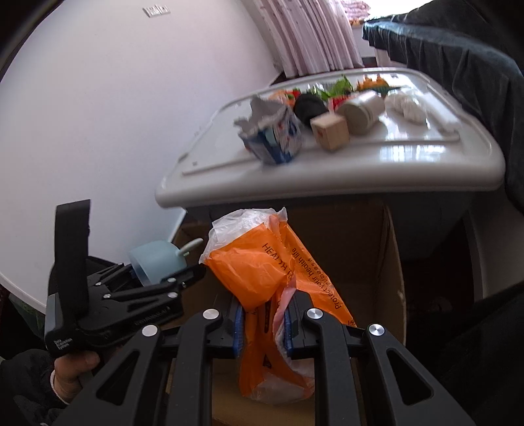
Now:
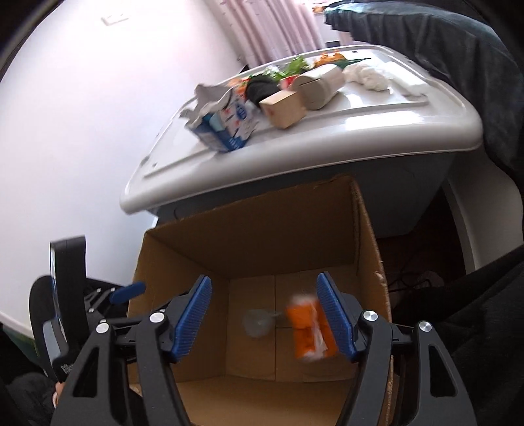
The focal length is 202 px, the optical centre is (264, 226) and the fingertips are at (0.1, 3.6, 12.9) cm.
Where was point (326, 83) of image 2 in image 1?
[369, 110]
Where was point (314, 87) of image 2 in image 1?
[359, 113]
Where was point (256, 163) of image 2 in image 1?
[303, 180]
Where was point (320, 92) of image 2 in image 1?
[364, 119]
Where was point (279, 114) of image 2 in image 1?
[328, 137]
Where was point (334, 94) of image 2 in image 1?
[375, 121]
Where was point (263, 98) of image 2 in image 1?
[312, 117]
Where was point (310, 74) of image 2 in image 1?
[357, 100]
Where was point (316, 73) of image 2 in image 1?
[361, 99]
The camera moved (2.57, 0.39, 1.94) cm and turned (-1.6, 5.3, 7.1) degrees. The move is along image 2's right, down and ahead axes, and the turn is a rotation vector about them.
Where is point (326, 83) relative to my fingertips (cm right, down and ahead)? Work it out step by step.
Same point in image 1: (369, 110)
Lens distortion: too large to triangulate
Estimated depth ≈ 19.9 cm
Right of the camera ≈ 7.8 cm
Down from the camera ≈ -18.1 cm
From the fingertips = (right, down, depth) − fingertips = (7.8, -18.1, 19.9) − (0.1, 3.6, 12.9) = (7.7, -21.7, 7.0) cm
Between the fingers? no
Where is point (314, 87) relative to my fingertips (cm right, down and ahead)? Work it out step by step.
Same point in image 1: (359, 113)
Lens distortion: too large to triangulate
Estimated depth ≈ 19.5 cm
Right of the camera ≈ 6.0 cm
Down from the camera ≈ -16.9 cm
From the fingertips = (right, down, depth) − fingertips = (6.0, -16.9, 19.5) − (0.1, 3.6, 12.9) = (5.9, -20.5, 6.6) cm
Between the fingers? no
